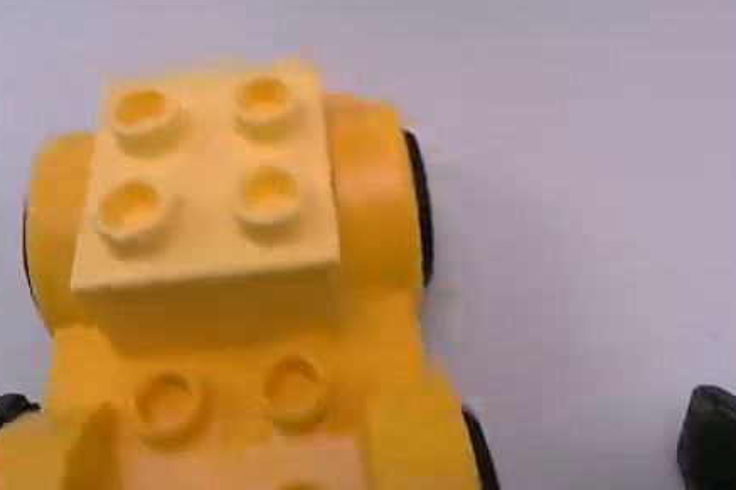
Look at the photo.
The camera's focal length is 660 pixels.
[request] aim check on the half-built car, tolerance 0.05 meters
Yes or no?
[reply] Yes.
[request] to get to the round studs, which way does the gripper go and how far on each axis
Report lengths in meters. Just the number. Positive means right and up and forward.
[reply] [-0.008, 0.011, -0.004]
